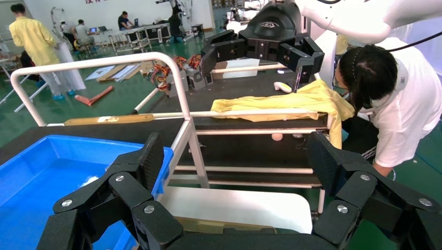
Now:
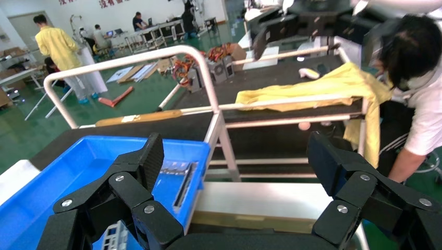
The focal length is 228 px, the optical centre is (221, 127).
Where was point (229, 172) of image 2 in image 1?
[198, 178]
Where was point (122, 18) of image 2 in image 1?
[107, 16]
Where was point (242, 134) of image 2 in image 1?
[217, 141]
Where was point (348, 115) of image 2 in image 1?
[314, 129]
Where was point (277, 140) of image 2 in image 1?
[250, 149]
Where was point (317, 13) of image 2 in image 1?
[263, 39]
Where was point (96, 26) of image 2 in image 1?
[79, 21]
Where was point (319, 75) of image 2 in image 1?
[291, 90]
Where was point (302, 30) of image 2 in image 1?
[250, 52]
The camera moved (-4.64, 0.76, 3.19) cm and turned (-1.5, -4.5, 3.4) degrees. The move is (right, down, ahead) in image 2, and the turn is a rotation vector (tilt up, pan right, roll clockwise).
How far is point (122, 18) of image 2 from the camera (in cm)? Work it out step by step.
Match in image 1: (107, 16)
Lens distortion: small
With the camera's turn undone = (107, 16) rotated by (1.5, 4.5, -3.4) degrees = (121, 19)
Shift in x = 121 - 122 = -1 px, too small to triangulate
Estimated depth ≈ 605.1 cm
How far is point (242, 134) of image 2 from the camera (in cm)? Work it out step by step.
Match in image 1: (217, 141)
Lens distortion: small
With the camera's turn undone = (217, 141) rotated by (1.5, 4.5, -3.4) degrees = (236, 135)
Shift in x = 236 - 242 = -6 px, too small to triangulate
Estimated depth ≈ 182.2 cm
